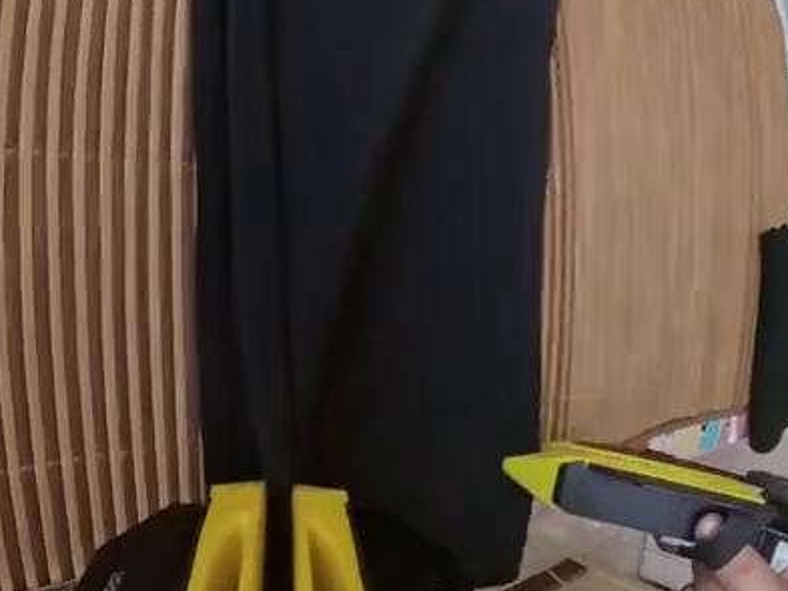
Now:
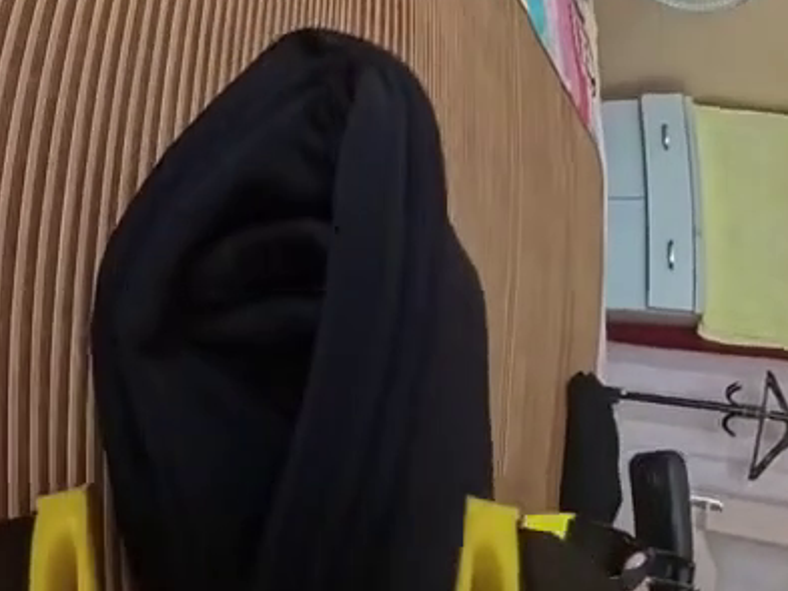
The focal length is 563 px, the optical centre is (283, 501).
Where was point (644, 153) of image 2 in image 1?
out of view
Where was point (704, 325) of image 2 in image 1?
out of view
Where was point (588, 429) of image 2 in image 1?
[784, 299]
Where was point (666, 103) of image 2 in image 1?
out of view
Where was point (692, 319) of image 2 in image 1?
out of view
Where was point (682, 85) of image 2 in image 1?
out of view
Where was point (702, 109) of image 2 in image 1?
out of view
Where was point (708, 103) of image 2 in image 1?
out of view
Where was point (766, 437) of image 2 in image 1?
out of view
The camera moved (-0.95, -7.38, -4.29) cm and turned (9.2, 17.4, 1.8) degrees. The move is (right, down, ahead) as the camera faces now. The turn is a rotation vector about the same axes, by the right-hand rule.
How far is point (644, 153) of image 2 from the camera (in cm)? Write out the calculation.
In image 1: out of view, so can't triangulate
Depth ≈ 160.9 cm
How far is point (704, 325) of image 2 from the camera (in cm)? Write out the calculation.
In image 1: out of view, so can't triangulate
Depth ≈ 170.0 cm
